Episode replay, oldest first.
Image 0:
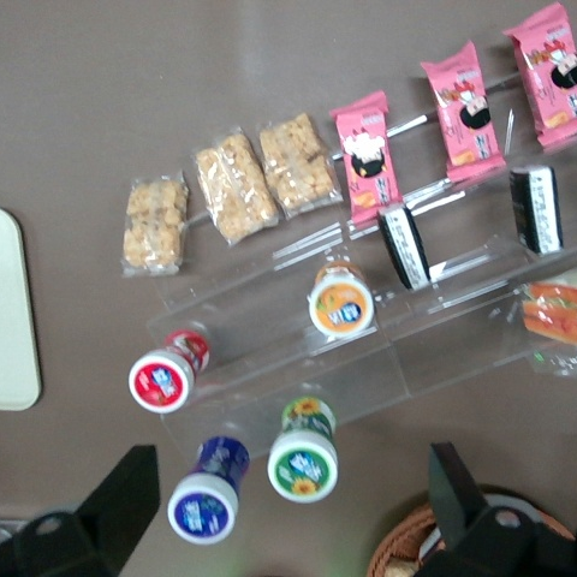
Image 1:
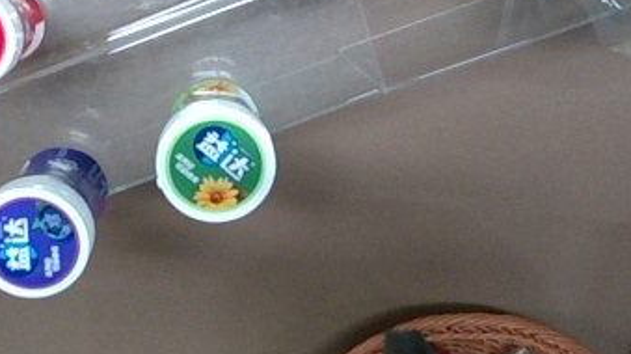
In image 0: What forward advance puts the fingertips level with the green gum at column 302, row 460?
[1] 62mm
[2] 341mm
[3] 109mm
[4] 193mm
[4]
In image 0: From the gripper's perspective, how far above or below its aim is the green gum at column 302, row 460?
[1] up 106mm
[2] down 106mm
[2]
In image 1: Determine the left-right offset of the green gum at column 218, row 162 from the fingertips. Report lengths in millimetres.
Right 6mm.
